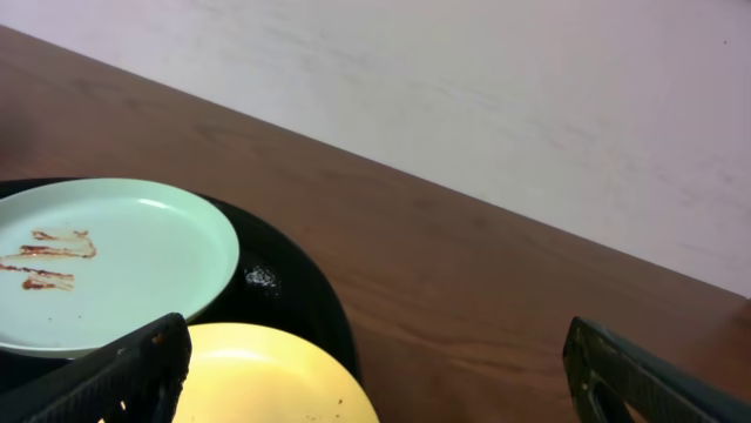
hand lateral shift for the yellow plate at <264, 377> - Left: 7.0 centimeters
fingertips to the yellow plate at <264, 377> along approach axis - 10.5 centimeters
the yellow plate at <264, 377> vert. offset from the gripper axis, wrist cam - Down: 12.8 centimeters
